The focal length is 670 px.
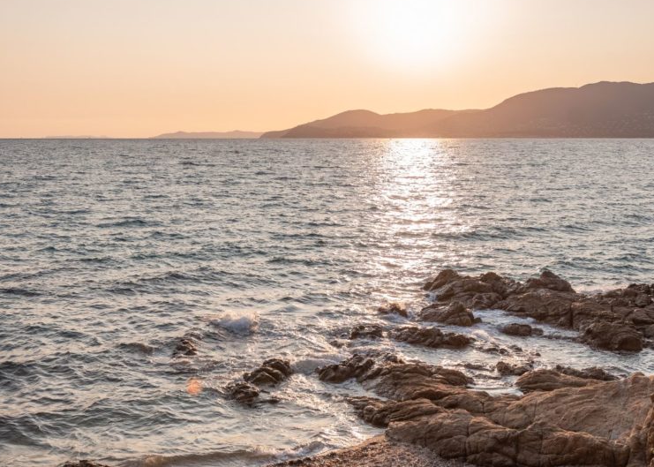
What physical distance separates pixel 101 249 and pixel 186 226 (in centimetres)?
1119

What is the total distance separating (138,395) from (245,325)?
7.40 m

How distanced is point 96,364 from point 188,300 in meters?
8.53

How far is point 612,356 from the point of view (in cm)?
2426

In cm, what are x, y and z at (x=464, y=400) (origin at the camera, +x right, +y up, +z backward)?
(365, -442, -1763)

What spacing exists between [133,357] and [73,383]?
110 inches

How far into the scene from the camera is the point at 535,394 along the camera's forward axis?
16960mm

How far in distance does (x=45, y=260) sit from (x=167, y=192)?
138 feet

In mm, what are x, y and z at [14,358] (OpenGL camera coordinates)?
(-10420, -4192, -22844)

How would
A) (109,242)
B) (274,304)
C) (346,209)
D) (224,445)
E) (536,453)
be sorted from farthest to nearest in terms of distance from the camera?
(346,209) → (109,242) → (274,304) → (224,445) → (536,453)

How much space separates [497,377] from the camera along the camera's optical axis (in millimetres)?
21978

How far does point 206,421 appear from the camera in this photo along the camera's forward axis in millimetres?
18727

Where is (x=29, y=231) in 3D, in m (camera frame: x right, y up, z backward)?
(-20.65, 0.11, -47.59)

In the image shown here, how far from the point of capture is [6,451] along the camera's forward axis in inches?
663

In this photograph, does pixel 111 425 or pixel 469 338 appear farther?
pixel 469 338

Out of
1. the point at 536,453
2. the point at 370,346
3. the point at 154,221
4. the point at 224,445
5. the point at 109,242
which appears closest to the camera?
the point at 536,453

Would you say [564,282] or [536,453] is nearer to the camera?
[536,453]

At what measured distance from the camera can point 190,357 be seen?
23827 mm

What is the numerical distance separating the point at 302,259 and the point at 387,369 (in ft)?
67.2

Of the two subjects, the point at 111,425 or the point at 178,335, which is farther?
the point at 178,335

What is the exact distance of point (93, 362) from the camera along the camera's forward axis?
22.9 meters

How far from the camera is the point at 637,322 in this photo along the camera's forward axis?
27119 millimetres

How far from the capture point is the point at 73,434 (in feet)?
58.5
